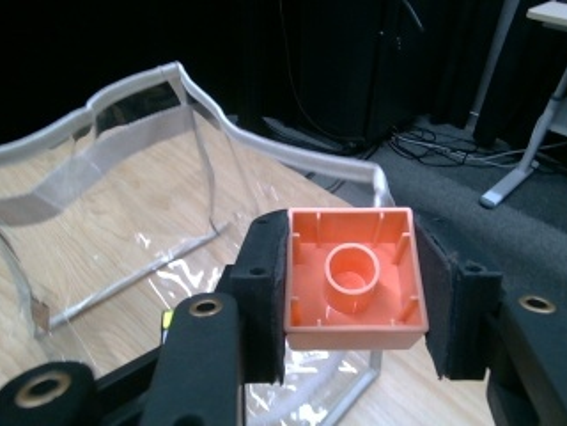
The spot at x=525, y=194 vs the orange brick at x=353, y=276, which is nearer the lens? The orange brick at x=353, y=276
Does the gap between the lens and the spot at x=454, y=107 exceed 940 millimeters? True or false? True
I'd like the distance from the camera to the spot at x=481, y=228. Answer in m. Roughly 1.434 meters
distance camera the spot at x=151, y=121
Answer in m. Roughly 0.335 meters
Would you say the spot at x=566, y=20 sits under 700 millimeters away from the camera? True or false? False
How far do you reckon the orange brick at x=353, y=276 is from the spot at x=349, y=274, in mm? Roughly 1 millimeter
